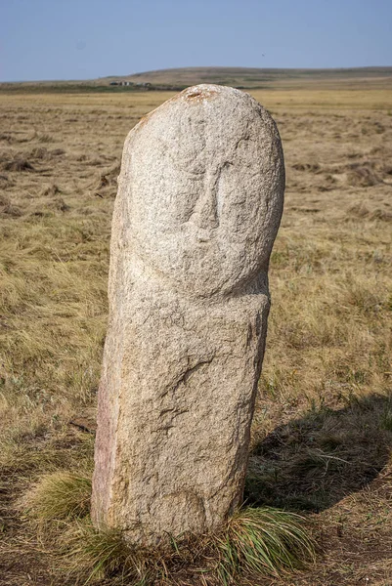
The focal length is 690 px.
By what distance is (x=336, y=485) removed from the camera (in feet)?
11.2

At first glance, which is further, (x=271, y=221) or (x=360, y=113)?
(x=360, y=113)

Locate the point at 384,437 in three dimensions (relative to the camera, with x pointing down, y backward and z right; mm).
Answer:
(798, -3799, 1044)

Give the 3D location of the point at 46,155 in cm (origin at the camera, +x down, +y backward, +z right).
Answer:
(-301, -1504, -328)

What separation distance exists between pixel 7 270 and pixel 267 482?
4.07 metres

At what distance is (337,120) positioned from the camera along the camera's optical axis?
94.4ft

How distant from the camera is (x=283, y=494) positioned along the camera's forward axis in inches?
130

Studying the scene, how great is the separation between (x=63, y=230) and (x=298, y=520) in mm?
5899

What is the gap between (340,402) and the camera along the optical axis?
4336 millimetres

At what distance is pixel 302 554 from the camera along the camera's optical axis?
2779mm

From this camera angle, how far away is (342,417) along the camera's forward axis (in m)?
4.05

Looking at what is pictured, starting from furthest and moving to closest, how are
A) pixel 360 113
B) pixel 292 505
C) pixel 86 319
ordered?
1. pixel 360 113
2. pixel 86 319
3. pixel 292 505

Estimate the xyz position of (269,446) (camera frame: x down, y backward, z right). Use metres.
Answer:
(0.86, -3.81, 0.41)

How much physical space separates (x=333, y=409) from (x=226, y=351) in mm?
1870

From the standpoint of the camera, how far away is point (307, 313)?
5.59 metres

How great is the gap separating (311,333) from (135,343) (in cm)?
307

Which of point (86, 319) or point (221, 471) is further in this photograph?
point (86, 319)

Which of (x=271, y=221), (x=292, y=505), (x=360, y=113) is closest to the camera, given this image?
(x=271, y=221)

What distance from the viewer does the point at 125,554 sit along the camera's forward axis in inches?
105

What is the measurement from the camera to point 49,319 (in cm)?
552

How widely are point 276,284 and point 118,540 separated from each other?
13.5 ft

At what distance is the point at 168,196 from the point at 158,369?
64cm

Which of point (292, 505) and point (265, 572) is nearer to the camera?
point (265, 572)
